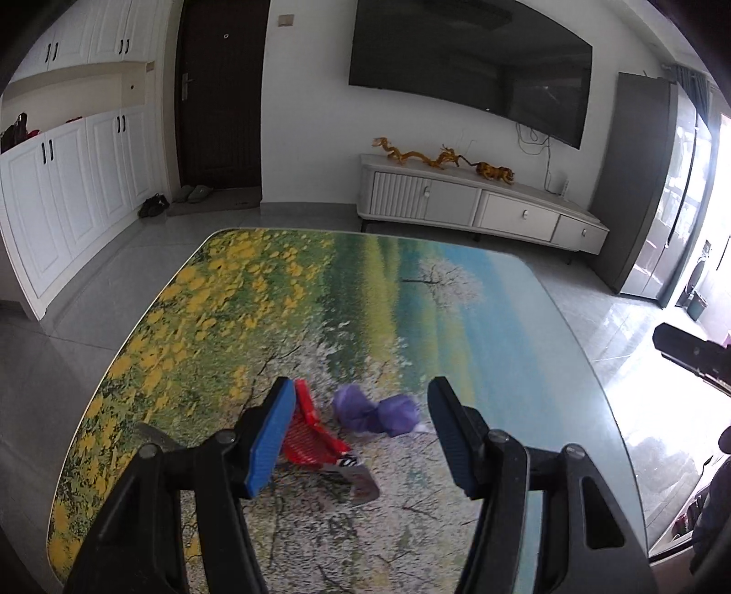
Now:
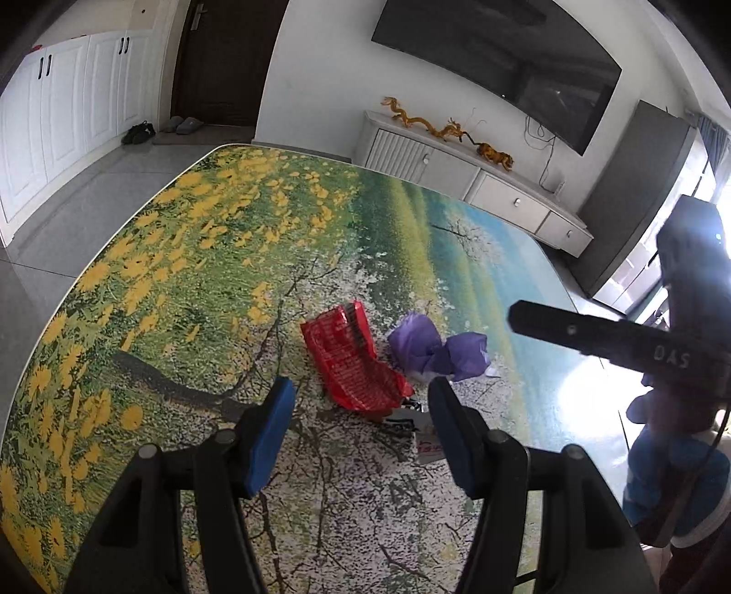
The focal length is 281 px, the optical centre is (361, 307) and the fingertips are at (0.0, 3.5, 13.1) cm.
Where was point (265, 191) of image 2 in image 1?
[247, 278]
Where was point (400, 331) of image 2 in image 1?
[337, 399]
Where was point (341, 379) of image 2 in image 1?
[293, 440]
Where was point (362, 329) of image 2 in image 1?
[304, 403]
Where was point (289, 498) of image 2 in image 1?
[252, 524]
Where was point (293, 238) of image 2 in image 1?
[267, 322]
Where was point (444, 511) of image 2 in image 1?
[377, 545]
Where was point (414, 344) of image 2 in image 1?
[348, 410]
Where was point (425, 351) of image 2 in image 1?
[359, 414]
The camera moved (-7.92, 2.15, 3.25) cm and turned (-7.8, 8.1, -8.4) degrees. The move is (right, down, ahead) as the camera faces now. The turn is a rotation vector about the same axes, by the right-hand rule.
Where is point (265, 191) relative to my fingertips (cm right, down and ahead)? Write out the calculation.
Same point in image 1: (247, 278)
Lens distortion: large, but it mostly cancels out here
Corrected for the turn = (247, 278) rotated by (7.8, -8.1, 8.4) degrees = (203, 214)
Parallax in x = 203 - 265 = -62 px
Pixels from centre = 203 - 361 = -158 px
Depth = (focal length * move right - pixels from centre * move ahead) / parallax = (281 * (-7.92) - (-158) * 3.25) / (-62) = (-2225.52 - (-513.5)) / (-62) = -1712.02 / (-62) = 27.6 cm
Right of the camera ~ -10.6 cm
Down from the camera ~ -12.8 cm
Offset = (right, down, depth) - fingertips = (-10.6, -12.8, 27.6) - (0.0, 3.5, 13.1) = (-10.6, -16.3, 14.5) cm
Would closing now pinch that exact spot? no
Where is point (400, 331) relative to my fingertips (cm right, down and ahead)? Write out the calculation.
Same point in image 1: (337, 399)
Lens distortion: small
Corrected for the turn = (337, 399) rotated by (7.8, -8.1, 8.4) degrees = (287, 353)
Parallax in x = 287 - 400 = -113 px
Pixels from centre = 287 - 361 = -74 px
Depth = (focal length * move right - pixels from centre * move ahead) / parallax = (281 * (-7.92) - (-74) * 3.25) / (-113) = (-2225.52 - (-240.5)) / (-113) = -1985.02 / (-113) = 17.6 cm
Right of the camera = (x - centre x) * depth / focal length = (400 - 361) * 17.6 / 281 = 2.4 cm
Down from the camera = (y - centre y) * depth / focal length = (331 - 307) * 17.6 / 281 = 1.5 cm
Offset = (right, down, depth) - fingertips = (2.4, 1.5, 17.6) - (0.0, 3.5, 13.1) = (2.4, -2.0, 4.5) cm
Would closing now pinch that exact spot? no
